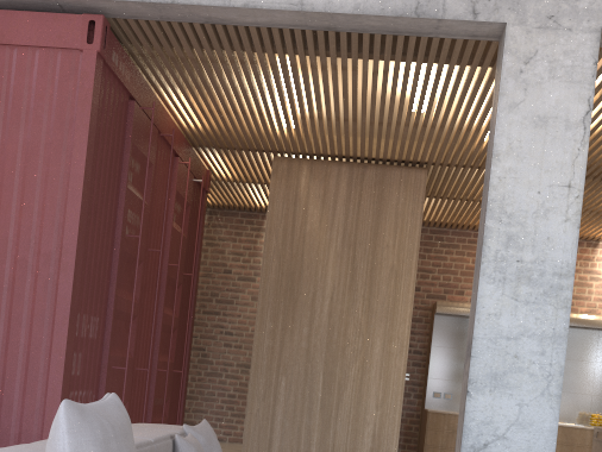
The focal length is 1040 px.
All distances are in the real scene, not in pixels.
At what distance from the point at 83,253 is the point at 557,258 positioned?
2904 mm

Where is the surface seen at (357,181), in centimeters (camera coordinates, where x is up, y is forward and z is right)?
(41, 1024, 53)

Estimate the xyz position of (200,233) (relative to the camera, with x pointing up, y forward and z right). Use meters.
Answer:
(-0.08, 11.18, -1.07)

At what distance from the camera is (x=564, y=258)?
20.1 ft

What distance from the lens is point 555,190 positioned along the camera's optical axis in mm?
6195

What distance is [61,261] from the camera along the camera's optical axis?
640 cm

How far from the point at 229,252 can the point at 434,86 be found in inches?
271

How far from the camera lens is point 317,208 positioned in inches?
402

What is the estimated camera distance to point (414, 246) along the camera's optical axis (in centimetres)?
1011

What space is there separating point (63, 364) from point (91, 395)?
86 centimetres

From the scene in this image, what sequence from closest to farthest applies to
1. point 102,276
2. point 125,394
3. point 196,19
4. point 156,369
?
1. point 196,19
2. point 102,276
3. point 125,394
4. point 156,369

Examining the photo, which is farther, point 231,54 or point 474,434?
point 231,54

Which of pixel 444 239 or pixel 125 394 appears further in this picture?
pixel 444 239

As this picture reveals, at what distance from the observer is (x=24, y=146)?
21.5 ft

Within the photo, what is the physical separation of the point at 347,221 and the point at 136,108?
311 cm

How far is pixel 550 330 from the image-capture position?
6.08 metres

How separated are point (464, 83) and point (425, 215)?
5.72 m

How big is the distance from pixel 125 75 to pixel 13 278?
1.74 meters

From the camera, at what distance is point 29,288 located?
21.0ft

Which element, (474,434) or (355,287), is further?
(355,287)

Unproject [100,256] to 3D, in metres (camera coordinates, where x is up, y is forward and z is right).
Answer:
(-0.20, 7.10, -1.37)

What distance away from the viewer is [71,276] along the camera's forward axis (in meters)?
6.38

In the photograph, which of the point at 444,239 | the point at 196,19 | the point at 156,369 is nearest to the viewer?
the point at 196,19
